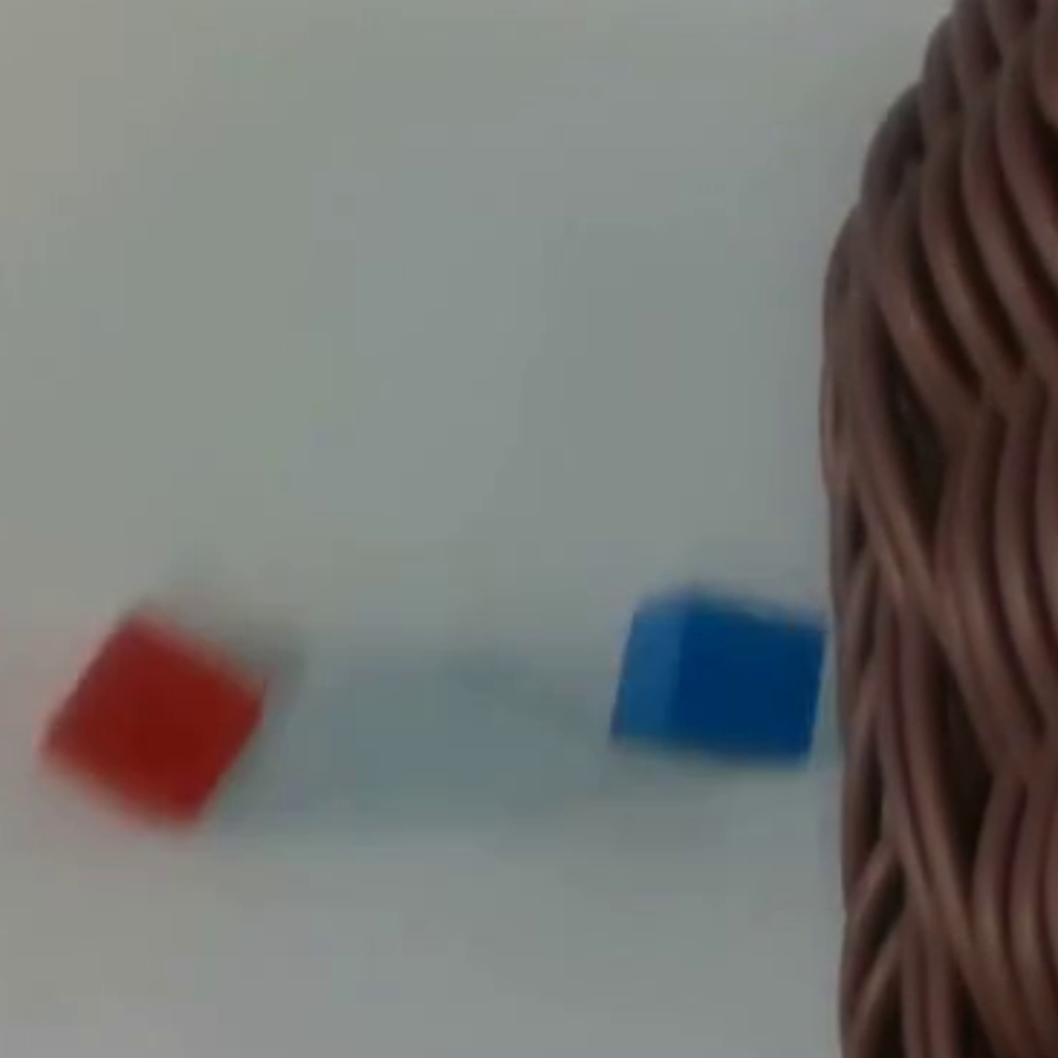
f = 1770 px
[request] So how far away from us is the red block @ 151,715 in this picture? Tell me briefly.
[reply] Somewhere near 29.4 centimeters.
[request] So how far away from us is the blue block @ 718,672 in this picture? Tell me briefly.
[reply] Somewhere near 32.3 centimeters.
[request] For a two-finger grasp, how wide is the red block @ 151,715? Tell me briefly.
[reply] 3.0 centimeters or so.
